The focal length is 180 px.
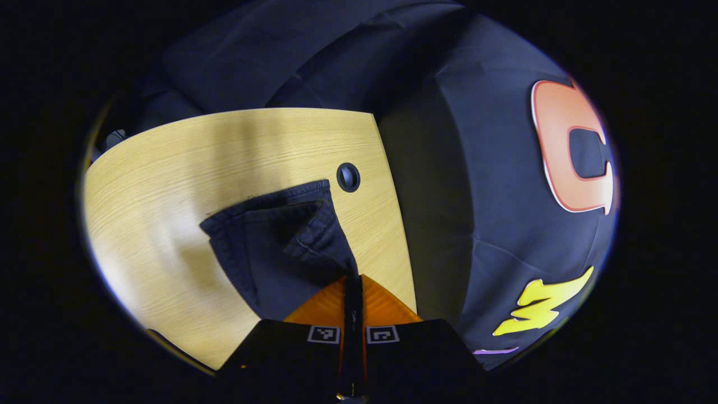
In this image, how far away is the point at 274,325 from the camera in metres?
0.059

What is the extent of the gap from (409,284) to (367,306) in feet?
1.438

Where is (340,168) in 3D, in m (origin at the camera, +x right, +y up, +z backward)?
(-0.028, 0.069, -0.285)

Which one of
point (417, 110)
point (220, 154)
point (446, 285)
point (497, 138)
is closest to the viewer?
point (220, 154)

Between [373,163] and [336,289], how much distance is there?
295mm

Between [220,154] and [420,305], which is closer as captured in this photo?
[220,154]

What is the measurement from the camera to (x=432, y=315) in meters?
0.466

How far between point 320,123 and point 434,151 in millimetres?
202

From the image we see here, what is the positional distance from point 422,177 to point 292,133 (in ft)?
0.822

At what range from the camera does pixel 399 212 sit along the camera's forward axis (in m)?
0.419

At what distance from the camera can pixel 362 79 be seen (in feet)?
1.120

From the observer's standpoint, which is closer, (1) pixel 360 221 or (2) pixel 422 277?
(1) pixel 360 221

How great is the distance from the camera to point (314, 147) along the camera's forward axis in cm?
24.8

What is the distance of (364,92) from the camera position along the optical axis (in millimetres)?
356

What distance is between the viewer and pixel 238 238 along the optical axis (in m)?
0.159

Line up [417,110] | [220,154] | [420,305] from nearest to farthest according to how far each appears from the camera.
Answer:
[220,154] < [417,110] < [420,305]

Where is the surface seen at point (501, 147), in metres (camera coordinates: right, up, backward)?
(0.214, 0.098, -0.190)

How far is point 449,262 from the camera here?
13.32 inches

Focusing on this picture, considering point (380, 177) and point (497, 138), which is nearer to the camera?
point (497, 138)

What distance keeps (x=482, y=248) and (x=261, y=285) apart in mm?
355

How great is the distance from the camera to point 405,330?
5.9 cm

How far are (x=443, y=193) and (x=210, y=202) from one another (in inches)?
13.81

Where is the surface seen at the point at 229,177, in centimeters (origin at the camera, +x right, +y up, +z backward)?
(-14.2, 3.5, -15.9)
